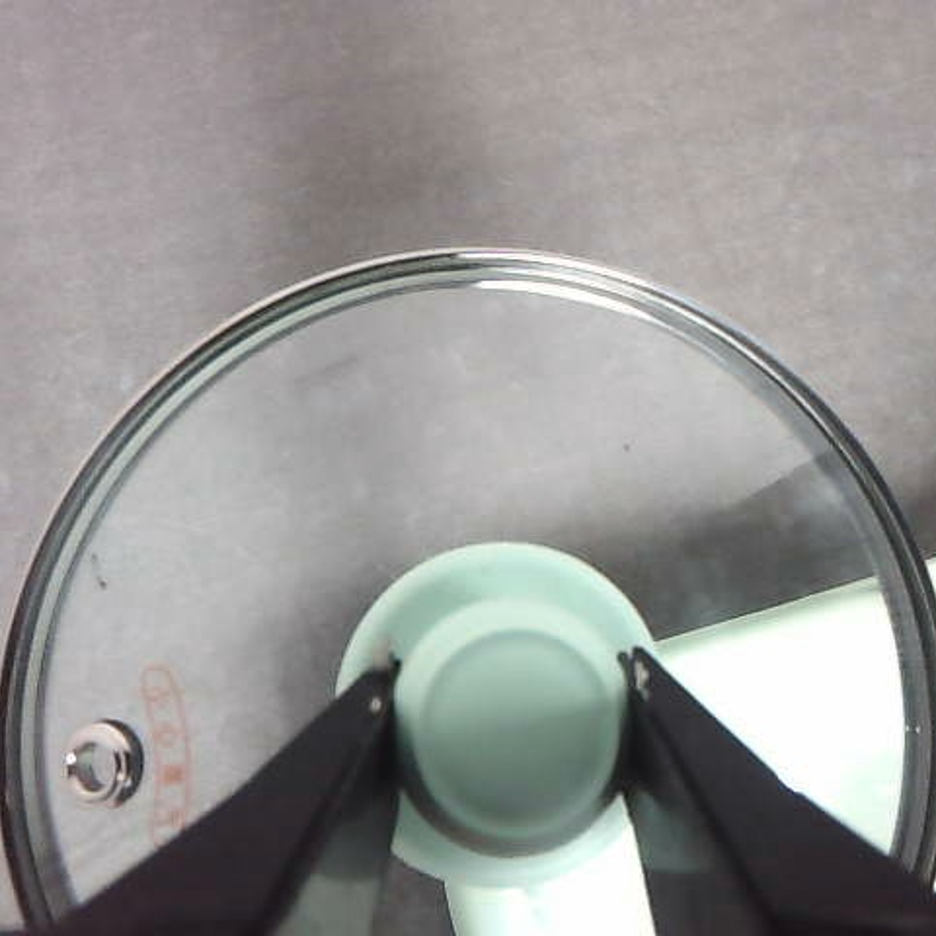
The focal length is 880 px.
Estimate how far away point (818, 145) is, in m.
0.44
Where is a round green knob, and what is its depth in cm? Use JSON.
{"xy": [509, 710], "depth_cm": 10.5}
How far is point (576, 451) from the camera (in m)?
0.40
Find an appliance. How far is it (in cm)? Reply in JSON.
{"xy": [792, 673], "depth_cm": 29.9}
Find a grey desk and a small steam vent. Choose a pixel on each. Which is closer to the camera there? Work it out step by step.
Grey desk: pixel (459, 139), depth ~ 42.8 cm
Small steam vent: pixel (102, 759), depth ~ 14.8 cm
Depths: 14.8 < 42.8
Closer to the camera: small steam vent
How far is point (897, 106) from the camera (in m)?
0.45
